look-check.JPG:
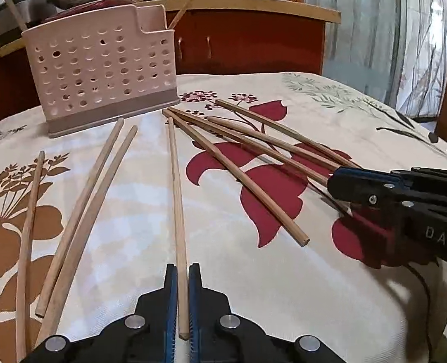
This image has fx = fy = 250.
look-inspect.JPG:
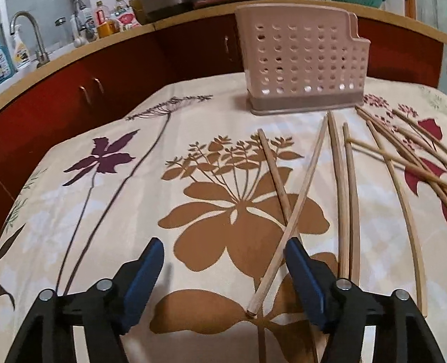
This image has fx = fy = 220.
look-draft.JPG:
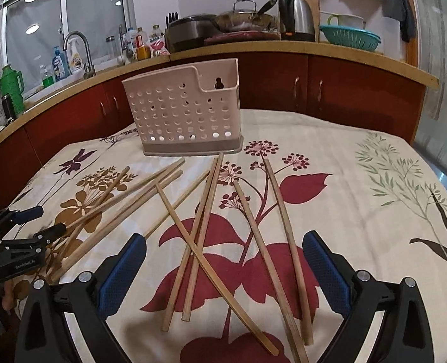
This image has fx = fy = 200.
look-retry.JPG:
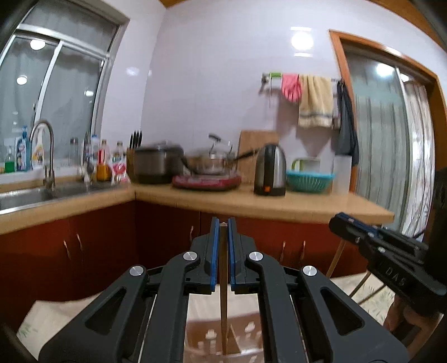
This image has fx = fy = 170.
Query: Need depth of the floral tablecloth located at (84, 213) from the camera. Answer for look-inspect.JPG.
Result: 7.6 inches
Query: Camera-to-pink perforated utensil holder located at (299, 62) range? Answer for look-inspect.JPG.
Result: 8.9 inches
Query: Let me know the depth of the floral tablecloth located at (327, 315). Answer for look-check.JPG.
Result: 4.3 inches
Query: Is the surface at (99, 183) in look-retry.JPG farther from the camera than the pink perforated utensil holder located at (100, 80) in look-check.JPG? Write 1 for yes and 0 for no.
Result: 1
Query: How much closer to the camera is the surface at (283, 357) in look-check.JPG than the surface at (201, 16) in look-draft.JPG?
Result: 29.1 inches
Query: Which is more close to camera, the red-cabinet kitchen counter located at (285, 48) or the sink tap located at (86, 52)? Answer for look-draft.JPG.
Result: the red-cabinet kitchen counter
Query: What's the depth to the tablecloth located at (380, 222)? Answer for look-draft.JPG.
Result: 6.7 inches
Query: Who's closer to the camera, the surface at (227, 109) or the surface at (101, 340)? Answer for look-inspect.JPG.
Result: the surface at (101, 340)
